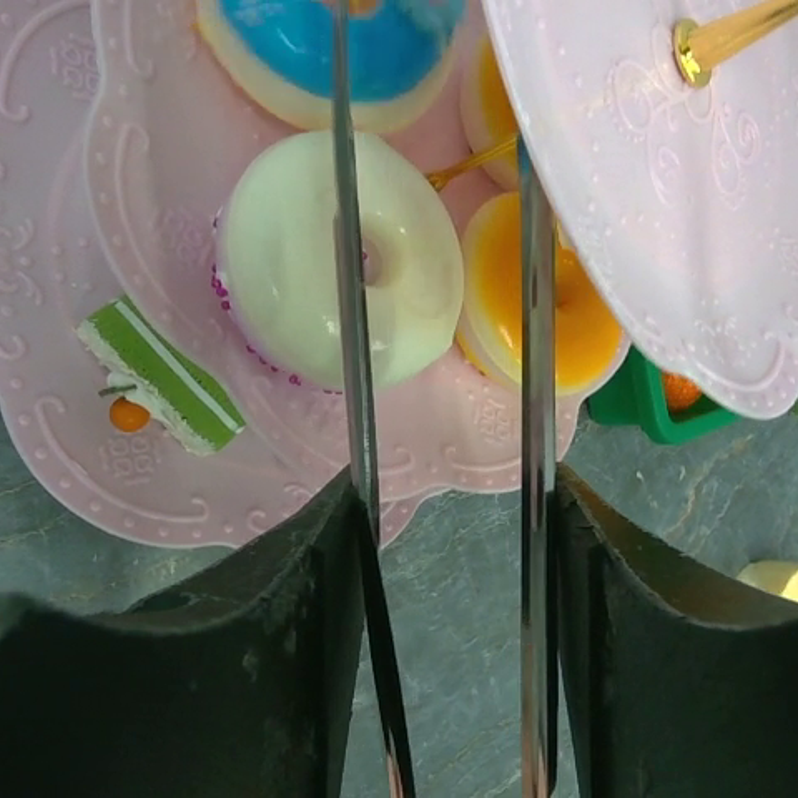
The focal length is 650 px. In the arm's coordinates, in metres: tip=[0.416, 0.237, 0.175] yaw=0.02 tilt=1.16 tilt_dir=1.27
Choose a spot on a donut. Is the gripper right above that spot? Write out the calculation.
Donut: at (275, 273)
Going straight down, the gripper lands at: (250, 495)
Error right in the picture ≈ -0.037 m (measured parallel to the ground, though from here the point appears right of the landing spot)
Error up in the picture ≈ 0.048 m
Picture right, in the arm's axes = (cos(yaw), sin(yaw)) = (cos(0.02), sin(0.02)) = (1.000, 0.020)
Picture up, in the arm's axes = (-sin(yaw), cos(yaw)) = (-0.020, 1.000)
Move = error right × picture right + error up × picture up = -0.037 × (1.000, 0.020) + 0.048 × (-0.020, 1.000) = (-0.038, 0.047) m
Target = tip + move = (0.416, 0.237) + (-0.038, 0.047) = (0.378, 0.284) m
Length of the move = √((-0.038)² + 0.047²) = 0.060 m
Lined up (within 0.02 m)? 0.060 ≥ 0.02, so no
